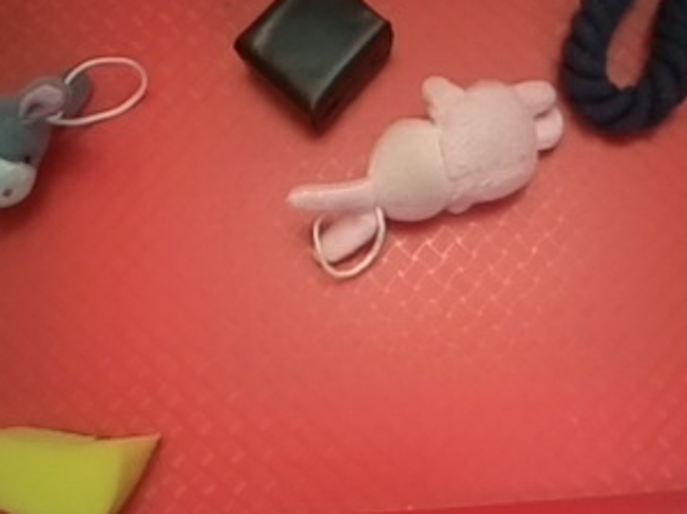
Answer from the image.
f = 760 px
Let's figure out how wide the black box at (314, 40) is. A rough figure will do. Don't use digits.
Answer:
five centimetres
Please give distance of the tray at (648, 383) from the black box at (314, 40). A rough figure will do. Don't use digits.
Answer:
eighteen centimetres
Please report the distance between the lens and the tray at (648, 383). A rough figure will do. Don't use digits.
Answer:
thirty centimetres
